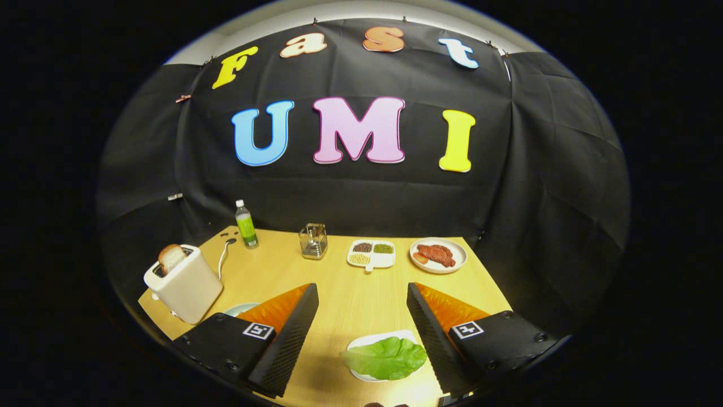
depth of the spot at [515, 217]: 25.9 inches
depth to the pale plate seen at [240, 308]: 11.7 inches
the light wooden table seen at [349, 293] range from camera: 17.1 inches
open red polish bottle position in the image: not in this picture
distance from camera to the small white tray seen at [376, 338]: 11.2 inches
range to the spot at [382, 118]: 24.5 inches
